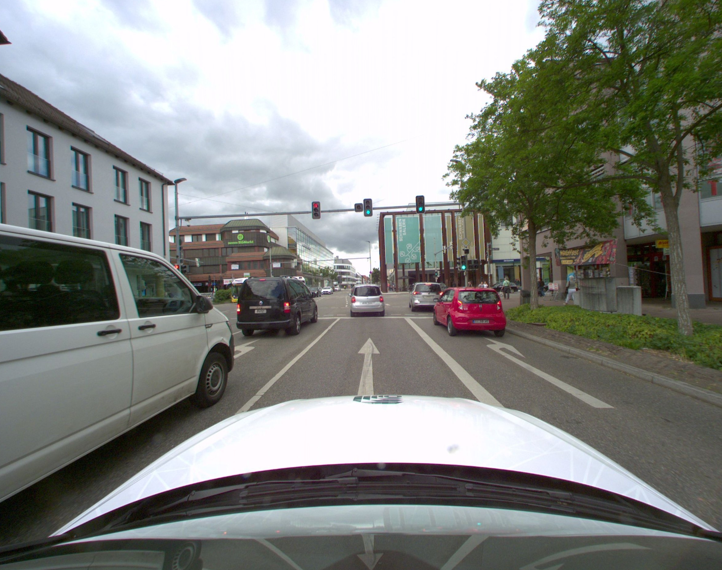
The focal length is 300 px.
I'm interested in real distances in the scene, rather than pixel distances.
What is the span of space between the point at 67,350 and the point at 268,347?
5.45 metres

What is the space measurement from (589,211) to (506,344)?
581cm

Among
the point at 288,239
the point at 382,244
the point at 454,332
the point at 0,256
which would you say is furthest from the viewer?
the point at 288,239

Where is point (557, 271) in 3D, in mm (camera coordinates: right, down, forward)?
(13131, -918, 19194)

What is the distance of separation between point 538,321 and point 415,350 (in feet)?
17.2

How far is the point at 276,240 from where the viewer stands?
75451mm

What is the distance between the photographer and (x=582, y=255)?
353 inches

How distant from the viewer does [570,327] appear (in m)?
7.44

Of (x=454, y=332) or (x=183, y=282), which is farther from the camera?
(x=454, y=332)

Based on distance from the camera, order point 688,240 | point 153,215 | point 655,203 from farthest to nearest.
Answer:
point 153,215 > point 655,203 > point 688,240

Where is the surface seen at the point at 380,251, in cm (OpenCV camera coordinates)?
(403, -653, 5783)

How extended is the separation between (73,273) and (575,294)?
13.2 m

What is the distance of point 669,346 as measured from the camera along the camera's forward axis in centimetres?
525

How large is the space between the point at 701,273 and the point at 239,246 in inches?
2539

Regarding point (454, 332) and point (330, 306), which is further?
point (330, 306)

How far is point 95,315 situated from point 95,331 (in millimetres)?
262

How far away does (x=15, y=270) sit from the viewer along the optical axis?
114 inches

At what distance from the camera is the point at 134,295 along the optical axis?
277 centimetres

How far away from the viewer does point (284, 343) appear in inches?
318

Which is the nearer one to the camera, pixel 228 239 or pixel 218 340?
pixel 218 340

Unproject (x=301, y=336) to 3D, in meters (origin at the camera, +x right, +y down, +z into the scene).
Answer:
(-1.74, 1.52, 8.97)

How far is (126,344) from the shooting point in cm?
258

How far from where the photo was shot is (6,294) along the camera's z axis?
9.00 feet
